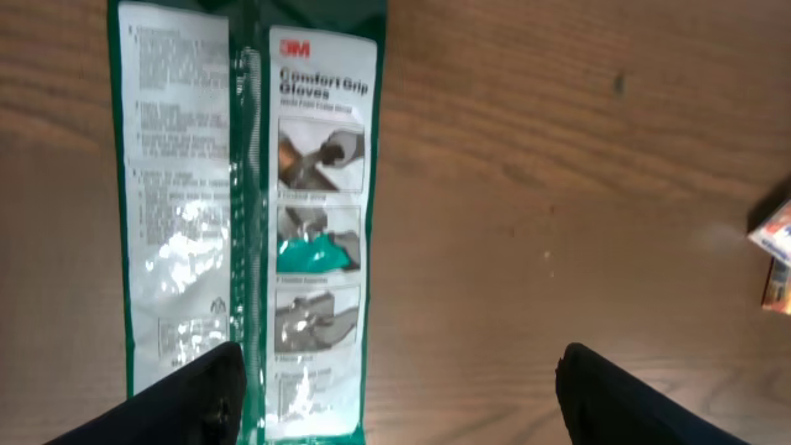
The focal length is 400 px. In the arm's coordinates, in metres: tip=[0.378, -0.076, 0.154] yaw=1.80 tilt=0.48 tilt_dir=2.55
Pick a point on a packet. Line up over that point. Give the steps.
Packet: at (249, 74)
Where the gripper would land: (307, 249)
Gap right in the picture ≈ -0.027 m
Gap up in the picture ≈ 0.094 m
Picture right, in the arm's axes = (cos(yaw), sin(yaw)) = (cos(1.80), sin(1.80)) = (-0.227, 0.974)
Picture up, in the arm's axes = (-sin(yaw), cos(yaw)) = (-0.974, -0.227)
Move = gap right × picture right + gap up × picture up = -0.027 × (-0.227, 0.974) + 0.094 × (-0.974, -0.227) = (-0.085, -0.048) m
Goal = tip + move = (0.378, -0.076) + (-0.085, -0.048) = (0.293, -0.124) m
Distance to move = √((-0.085)² + (-0.048)²) = 0.098 m
Lined up before moving (within 0.02 m)? 0.098 ≥ 0.02, so no
